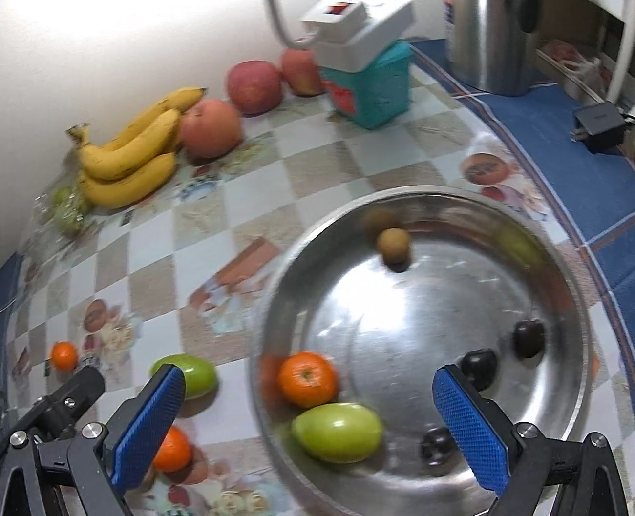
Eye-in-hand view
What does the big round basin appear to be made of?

Shiny metal

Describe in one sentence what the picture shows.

A two-fingered gripper with blue pads reaches over a checkered tablecloth holding a round basin and assorted fruit.

depth of the small brown fruit near column 392, row 244
[cm] Leave out the unit.

20.4

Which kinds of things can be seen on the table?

Bananas, other assorted fruits, a basin, a teal container, a power adapter

How far away does the plug near column 365, row 34 sit from the point where this was shot? [cm] Leave out the unit.

18.8

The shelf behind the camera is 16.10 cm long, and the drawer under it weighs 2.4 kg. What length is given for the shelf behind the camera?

16.10 cm

